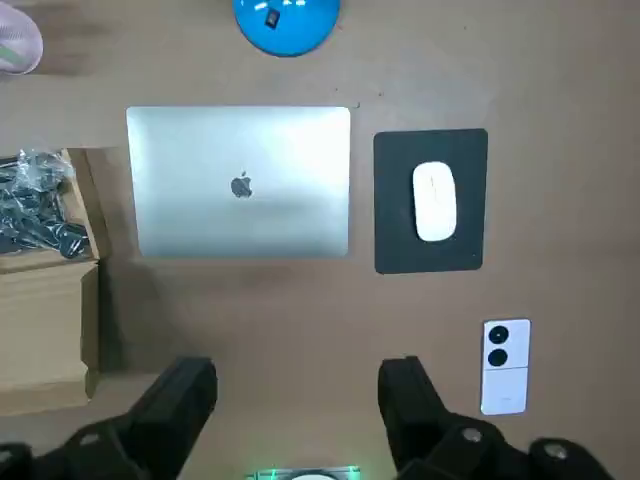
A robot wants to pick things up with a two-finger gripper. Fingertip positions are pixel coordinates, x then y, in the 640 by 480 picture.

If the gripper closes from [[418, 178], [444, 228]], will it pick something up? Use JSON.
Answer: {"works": false, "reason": "too_narrow"}

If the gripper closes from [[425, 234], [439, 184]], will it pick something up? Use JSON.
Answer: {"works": false, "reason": "too_narrow"}

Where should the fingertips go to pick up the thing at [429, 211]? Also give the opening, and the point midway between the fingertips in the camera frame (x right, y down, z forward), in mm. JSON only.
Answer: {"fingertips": [[405, 202], [457, 198]], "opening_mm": 77, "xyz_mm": [157, -63, 559]}

